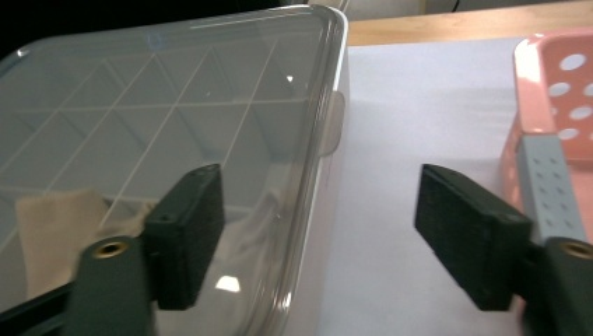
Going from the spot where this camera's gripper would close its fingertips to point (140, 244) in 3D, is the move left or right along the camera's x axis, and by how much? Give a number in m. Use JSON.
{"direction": "left", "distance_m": 0.043}

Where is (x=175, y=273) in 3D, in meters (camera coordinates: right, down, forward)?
(-0.027, 0.024, 0.069)

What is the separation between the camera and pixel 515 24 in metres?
0.301

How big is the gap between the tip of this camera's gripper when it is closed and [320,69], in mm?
86

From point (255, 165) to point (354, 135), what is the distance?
8.5 centimetres

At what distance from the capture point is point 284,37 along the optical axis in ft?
0.794

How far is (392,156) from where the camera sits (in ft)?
0.723

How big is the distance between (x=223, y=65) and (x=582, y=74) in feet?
0.812

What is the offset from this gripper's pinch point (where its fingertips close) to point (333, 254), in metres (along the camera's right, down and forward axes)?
(0.015, 0.044, 0.074)

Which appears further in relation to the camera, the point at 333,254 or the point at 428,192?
the point at 333,254

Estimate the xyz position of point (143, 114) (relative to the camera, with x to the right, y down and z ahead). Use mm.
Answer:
(-121, -43, 241)

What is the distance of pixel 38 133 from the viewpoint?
0.840ft

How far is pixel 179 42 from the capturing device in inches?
10.72

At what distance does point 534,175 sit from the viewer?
101mm

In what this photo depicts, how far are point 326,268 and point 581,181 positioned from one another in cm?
15.6

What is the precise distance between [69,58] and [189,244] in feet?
1.107

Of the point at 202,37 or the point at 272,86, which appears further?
the point at 202,37

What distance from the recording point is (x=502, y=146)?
205 mm

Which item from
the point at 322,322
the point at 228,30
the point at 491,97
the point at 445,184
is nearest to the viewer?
the point at 445,184

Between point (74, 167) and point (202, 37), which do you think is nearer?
point (74, 167)

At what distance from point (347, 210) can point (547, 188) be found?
117 millimetres

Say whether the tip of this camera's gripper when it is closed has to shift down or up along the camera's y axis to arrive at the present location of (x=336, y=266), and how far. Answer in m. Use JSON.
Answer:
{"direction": "down", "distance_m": 0.051}

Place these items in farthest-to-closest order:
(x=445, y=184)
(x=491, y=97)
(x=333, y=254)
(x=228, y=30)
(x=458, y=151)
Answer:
(x=228, y=30) > (x=491, y=97) > (x=458, y=151) > (x=333, y=254) > (x=445, y=184)

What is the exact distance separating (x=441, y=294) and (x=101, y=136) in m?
0.259

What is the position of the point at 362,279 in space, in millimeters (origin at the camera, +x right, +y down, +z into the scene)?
(39, 64, 174)

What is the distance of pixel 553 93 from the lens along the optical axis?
0.516ft

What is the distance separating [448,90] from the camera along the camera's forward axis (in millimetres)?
247
